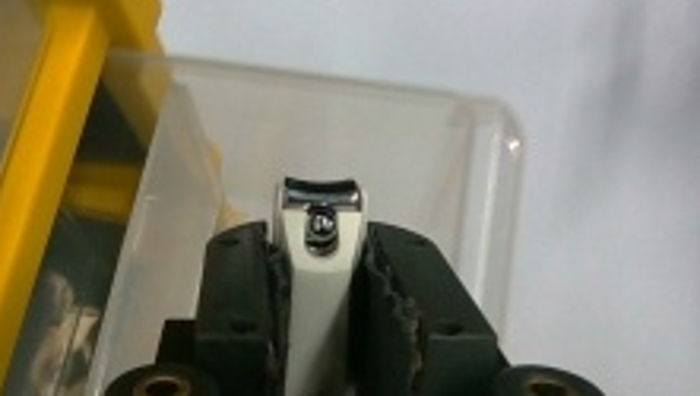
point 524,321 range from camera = 33.4 centimetres
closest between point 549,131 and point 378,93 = Point 378,93
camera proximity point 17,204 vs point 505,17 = Point 17,204
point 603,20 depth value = 39.8 centimetres
